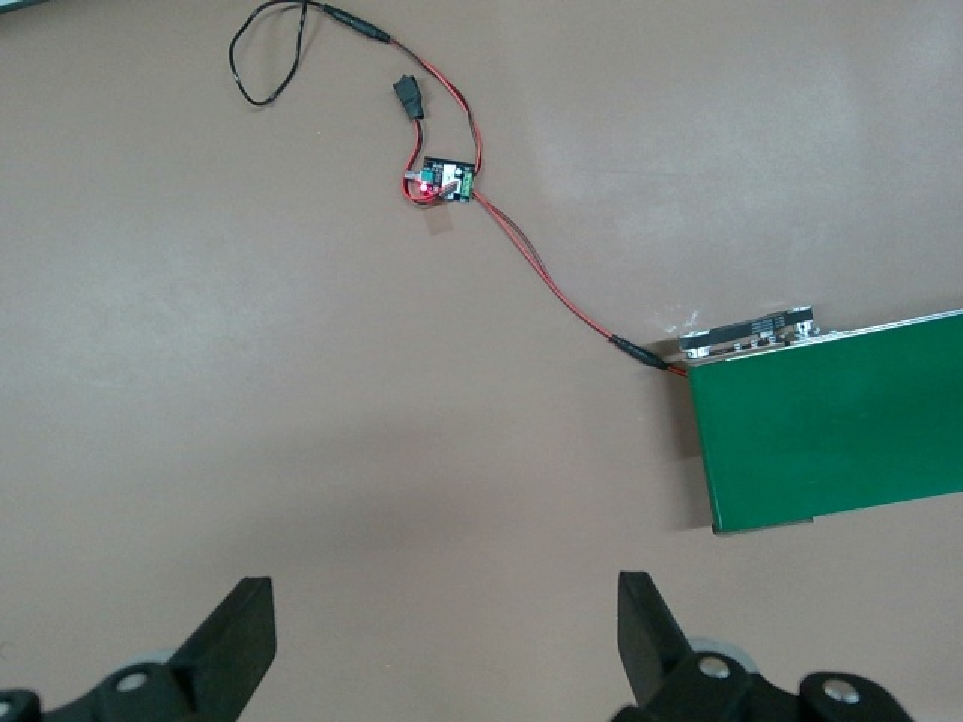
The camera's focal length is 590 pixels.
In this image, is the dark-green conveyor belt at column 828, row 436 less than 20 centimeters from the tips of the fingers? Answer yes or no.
No
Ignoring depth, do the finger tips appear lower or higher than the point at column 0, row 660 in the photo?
Higher
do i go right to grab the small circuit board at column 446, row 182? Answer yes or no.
No
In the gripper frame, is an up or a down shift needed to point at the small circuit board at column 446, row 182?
Up
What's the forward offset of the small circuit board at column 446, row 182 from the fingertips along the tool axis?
About 39.8 centimeters
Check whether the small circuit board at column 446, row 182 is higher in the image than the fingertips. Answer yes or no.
Yes
